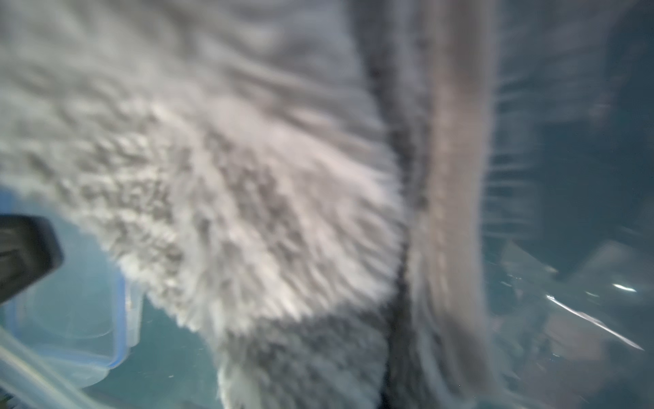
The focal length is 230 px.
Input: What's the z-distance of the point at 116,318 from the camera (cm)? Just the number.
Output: 24.9
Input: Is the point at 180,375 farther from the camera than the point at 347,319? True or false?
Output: True
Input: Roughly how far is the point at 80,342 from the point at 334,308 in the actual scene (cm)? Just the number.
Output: 36.1
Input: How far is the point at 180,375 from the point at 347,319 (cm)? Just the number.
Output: 26.7
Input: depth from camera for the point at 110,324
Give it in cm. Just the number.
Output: 25.1
